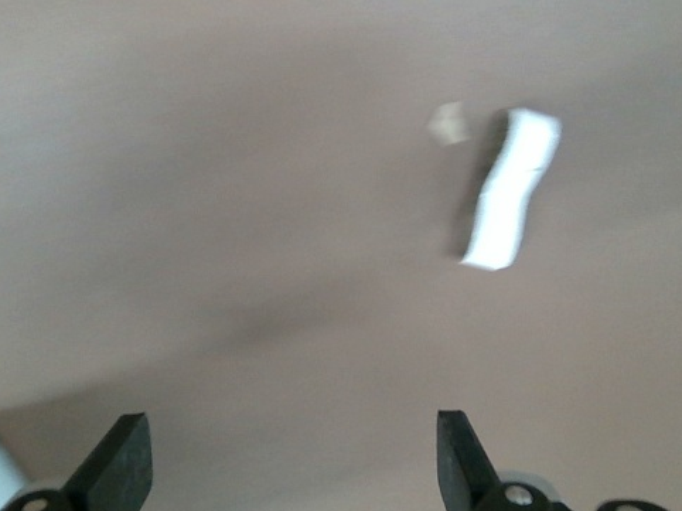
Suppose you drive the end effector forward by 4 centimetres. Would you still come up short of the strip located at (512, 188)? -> yes
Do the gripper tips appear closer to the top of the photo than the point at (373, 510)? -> Yes.
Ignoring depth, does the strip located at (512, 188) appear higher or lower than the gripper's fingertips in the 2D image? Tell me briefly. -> In the 2D image, the strip located at (512, 188) appears higher than the gripper's fingertips.
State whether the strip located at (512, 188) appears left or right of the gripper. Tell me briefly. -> Compared with the jaws, the strip located at (512, 188) is off to the right.
